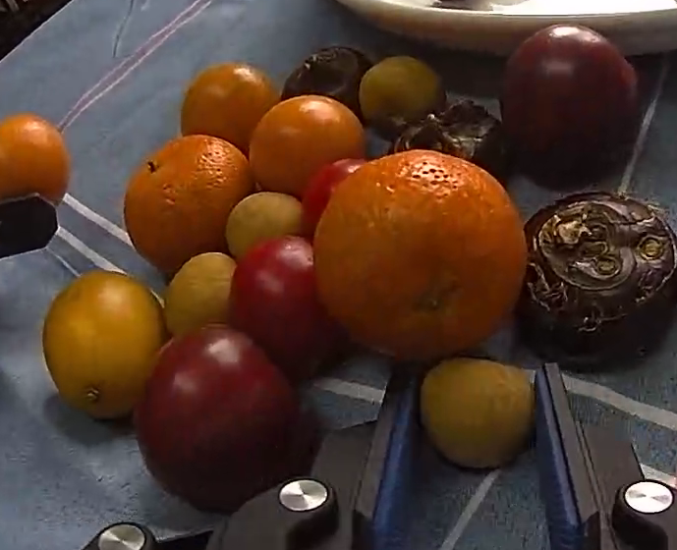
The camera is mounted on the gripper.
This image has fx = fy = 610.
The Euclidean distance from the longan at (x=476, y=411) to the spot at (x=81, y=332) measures 3.9 inches.
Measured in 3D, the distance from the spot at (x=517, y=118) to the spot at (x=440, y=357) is 2.9 inches.
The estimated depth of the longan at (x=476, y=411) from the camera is 4.5 inches.
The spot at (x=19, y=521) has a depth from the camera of 5.2 inches.
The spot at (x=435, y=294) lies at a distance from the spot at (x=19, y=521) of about 4.7 inches.
